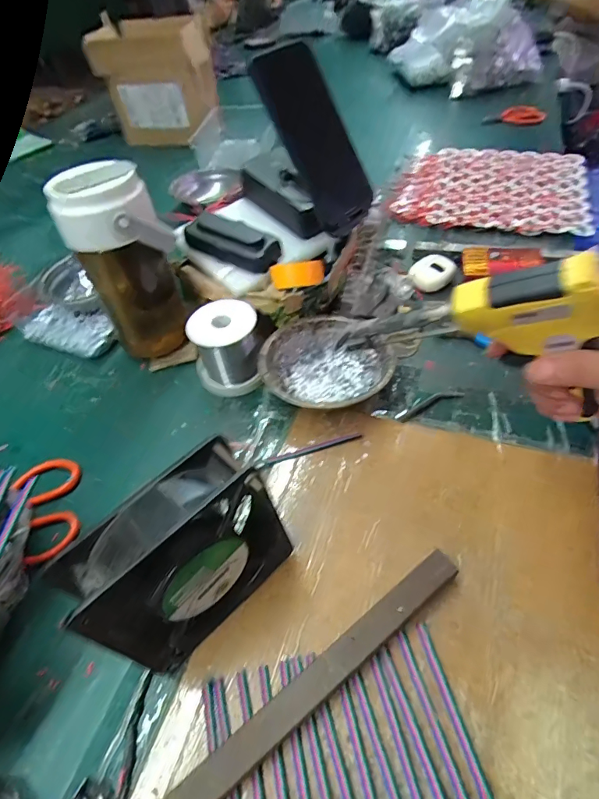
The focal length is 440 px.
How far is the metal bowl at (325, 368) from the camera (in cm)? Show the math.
Endpoints: (258, 362), (396, 362)
True span ~ 13.6 cm
Apparent span = 396 - 258 = 138 px
Distance = focal length * true span / apparent span = 440 * 13.6 / 138 = 43.4 cm
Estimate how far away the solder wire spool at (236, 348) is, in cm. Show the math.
Endpoints: (230, 298), (230, 397)
True span ~ 10.2 cm
Apparent span = 397 - 298 = 99 px
Distance = focal length * true span / apparent span = 440 * 10.2 / 99 = 45.3 cm
